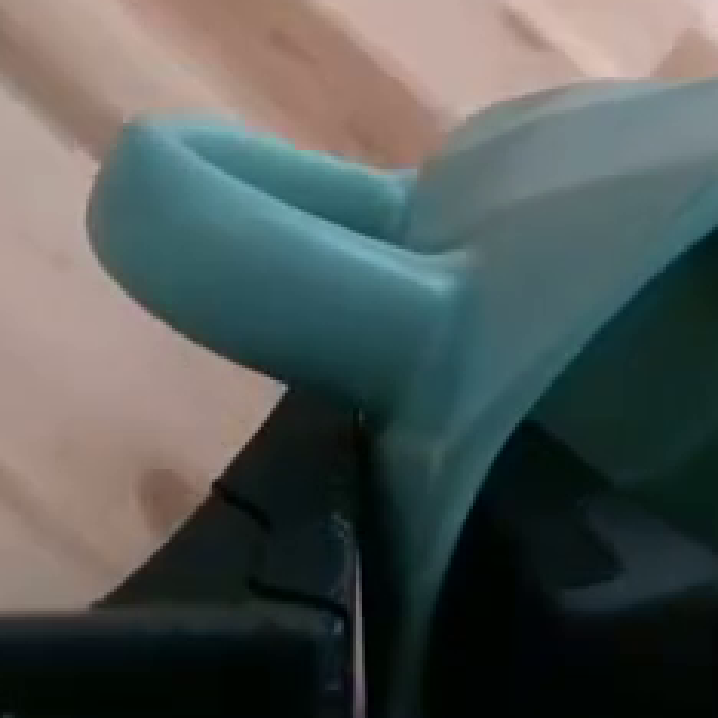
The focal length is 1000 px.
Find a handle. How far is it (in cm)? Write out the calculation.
Position in the image: (240, 225)
Edges: (89, 205), (449, 306)
Size in pixels = sqrt((449 - 89)**2 + (306 - 205)**2) = 374 px
Physical size ~ 3.7 cm
Depth = focal length * physical size / size in pixels = 1000 * 3.7 / 374 = 9.9 cm
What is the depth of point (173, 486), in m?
0.31
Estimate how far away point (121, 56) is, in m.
0.33
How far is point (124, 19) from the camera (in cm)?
32.9
